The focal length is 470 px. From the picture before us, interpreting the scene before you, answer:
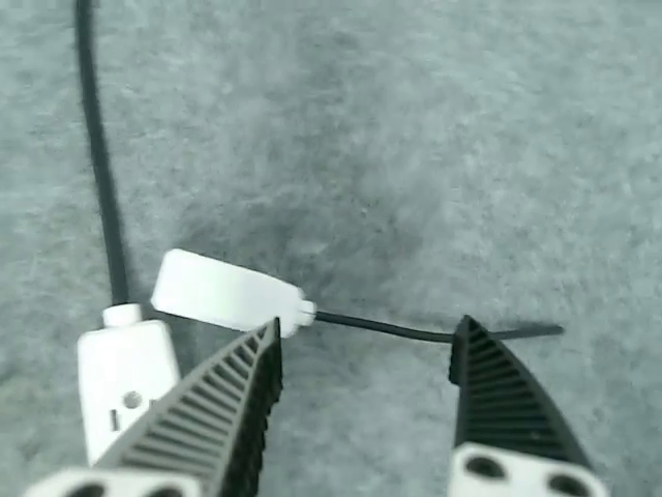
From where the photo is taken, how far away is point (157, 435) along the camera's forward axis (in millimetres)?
86

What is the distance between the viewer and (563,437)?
8.3 centimetres

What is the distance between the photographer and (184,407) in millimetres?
92

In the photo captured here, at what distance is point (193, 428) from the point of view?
87 mm

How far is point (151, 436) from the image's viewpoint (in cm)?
8.6

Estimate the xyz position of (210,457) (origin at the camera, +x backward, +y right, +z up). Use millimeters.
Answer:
(-81, -19, -36)

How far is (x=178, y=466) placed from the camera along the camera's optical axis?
7.9 cm

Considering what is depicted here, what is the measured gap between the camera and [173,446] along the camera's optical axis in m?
0.083

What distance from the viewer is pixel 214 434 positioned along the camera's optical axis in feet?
0.282

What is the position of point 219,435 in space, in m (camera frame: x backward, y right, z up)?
(-0.086, -0.018, -0.035)

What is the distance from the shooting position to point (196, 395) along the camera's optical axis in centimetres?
9.5

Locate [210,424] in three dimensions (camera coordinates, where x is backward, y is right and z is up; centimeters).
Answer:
(-8.9, -2.1, -3.3)
